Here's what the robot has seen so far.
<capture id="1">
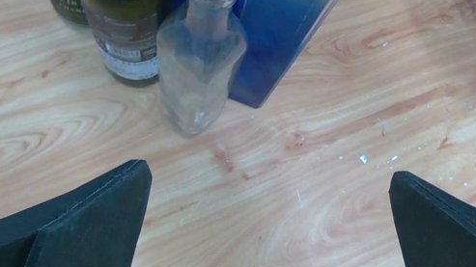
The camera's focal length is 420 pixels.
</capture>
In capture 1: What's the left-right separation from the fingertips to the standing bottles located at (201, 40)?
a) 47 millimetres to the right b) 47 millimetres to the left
b
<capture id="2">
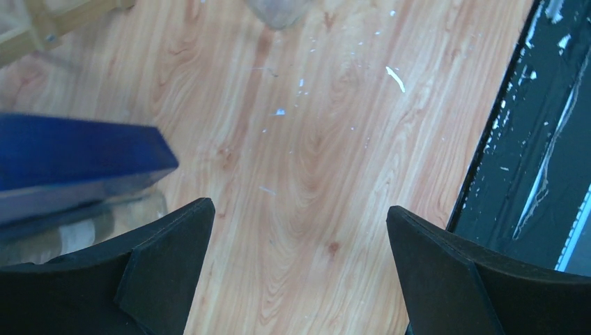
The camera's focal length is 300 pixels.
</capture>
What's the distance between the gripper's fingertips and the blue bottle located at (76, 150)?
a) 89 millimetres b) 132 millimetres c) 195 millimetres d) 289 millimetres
c
